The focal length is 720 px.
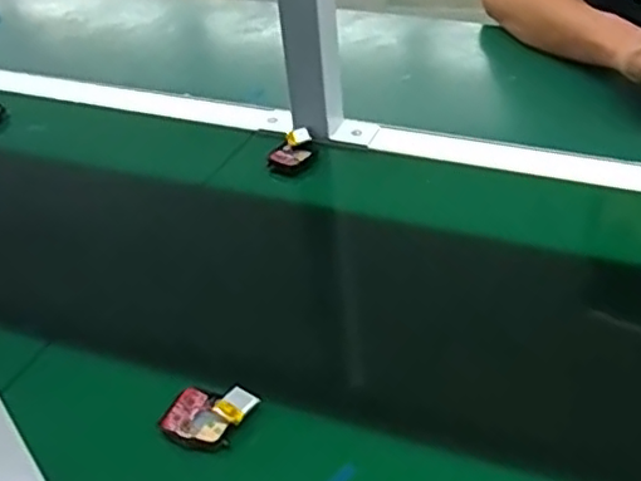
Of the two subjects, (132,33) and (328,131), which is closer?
(328,131)

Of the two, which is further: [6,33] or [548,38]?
[6,33]

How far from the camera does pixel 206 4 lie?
3.282 ft

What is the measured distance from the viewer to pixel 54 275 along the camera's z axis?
2.287ft

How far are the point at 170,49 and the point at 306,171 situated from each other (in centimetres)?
43.7

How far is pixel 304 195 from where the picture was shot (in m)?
0.705

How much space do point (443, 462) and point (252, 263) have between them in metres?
0.348

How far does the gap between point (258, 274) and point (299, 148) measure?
0.434 ft

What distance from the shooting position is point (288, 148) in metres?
0.687

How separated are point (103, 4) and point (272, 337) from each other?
629mm

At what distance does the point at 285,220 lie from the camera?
70.7 cm

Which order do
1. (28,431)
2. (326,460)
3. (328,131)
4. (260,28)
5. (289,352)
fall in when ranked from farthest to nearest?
(260,28), (289,352), (328,131), (28,431), (326,460)

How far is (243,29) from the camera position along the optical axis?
3.239 ft

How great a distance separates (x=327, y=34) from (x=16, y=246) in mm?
355

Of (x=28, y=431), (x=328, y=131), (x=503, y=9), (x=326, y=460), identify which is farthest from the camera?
(x=503, y=9)

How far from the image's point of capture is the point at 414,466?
1.361 feet

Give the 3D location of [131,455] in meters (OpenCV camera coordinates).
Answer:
(-0.113, 0.129, 0.450)

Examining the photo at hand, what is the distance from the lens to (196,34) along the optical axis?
1.009 meters

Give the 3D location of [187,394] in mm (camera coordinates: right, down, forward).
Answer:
(-82, 96, 461)

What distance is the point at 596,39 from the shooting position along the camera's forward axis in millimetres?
730

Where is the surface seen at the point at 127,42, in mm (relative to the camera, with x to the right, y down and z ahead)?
(-260, -270, 1004)

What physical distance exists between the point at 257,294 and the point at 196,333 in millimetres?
69

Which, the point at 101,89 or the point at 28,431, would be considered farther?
the point at 101,89
